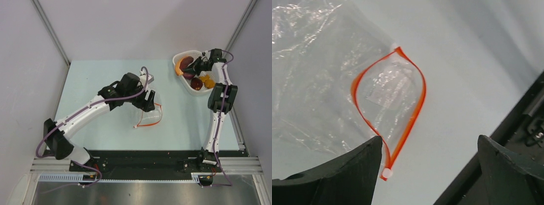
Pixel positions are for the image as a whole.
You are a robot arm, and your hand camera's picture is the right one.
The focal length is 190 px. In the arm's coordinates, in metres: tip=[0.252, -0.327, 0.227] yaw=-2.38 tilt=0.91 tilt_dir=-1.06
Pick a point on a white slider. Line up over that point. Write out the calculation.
White slider: pixel (387, 172)
Where the gripper would land: (395, 123)
Error right in the image ≈ -0.016 m
Error up in the image ≈ -0.089 m
Image right, in the arm's axes = (cos(yaw), sin(yaw)) = (cos(-2.38), sin(-2.38)) = (-0.724, -0.690)
Image up, in the arm's axes = (-sin(yaw), cos(yaw)) = (0.690, -0.724)
Move = error right · image right + error up · image up = -0.016 · (-0.724, -0.690) + (-0.089) · (0.690, -0.724) = (-0.050, 0.075) m
New position = tip + move = (0.252, -0.327) + (-0.050, 0.075) = (0.202, -0.252) m
Length of the move = √((-0.050)² + 0.075²) = 0.090 m
Already lined up (within 0.02 m)? 0.090 ≥ 0.02, so no
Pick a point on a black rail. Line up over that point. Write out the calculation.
Black rail: pixel (504, 130)
Where the gripper would land: (395, 123)
Error right in the image ≈ 0.242 m
Error up in the image ≈ -0.023 m
Image right, in the arm's axes = (cos(yaw), sin(yaw)) = (cos(-2.38), sin(-2.38)) = (-0.724, -0.690)
Image up, in the arm's axes = (-sin(yaw), cos(yaw)) = (0.690, -0.724)
Move = error right · image right + error up · image up = 0.242 · (-0.724, -0.690) + (-0.023) · (0.690, -0.724) = (-0.191, -0.150) m
New position = tip + move = (0.252, -0.327) + (-0.191, -0.150) = (0.061, -0.477) m
Length of the move = √((-0.191)² + (-0.150)²) = 0.243 m
Already lined up (within 0.02 m)? 0.243 ≥ 0.02, so no
